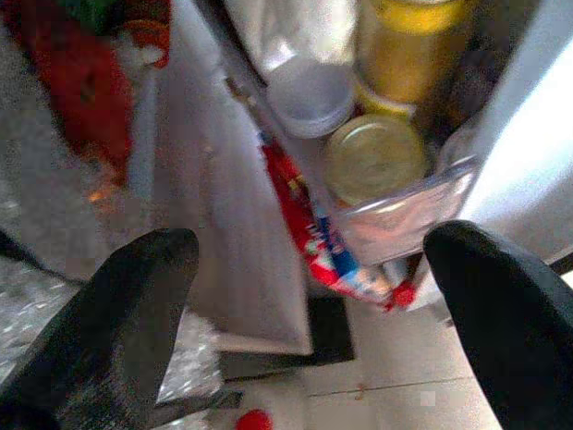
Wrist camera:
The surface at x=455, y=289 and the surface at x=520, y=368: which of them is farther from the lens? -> the surface at x=455, y=289
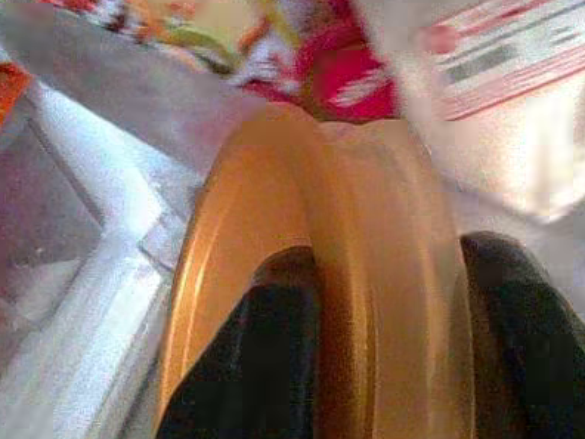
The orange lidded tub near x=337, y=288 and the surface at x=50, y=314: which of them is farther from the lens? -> the surface at x=50, y=314
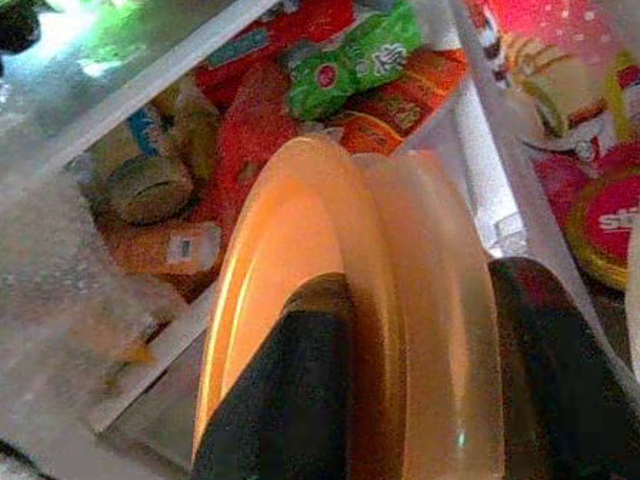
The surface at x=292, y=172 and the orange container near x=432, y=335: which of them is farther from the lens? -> the surface at x=292, y=172
